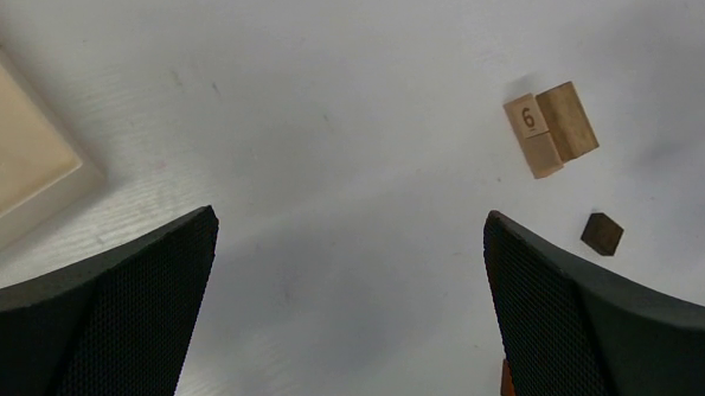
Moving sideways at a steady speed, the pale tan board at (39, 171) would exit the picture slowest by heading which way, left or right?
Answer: right
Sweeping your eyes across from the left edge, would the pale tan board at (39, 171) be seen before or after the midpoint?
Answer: before
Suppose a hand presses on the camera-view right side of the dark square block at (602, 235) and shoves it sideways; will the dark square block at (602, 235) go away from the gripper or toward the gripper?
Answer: toward the gripper
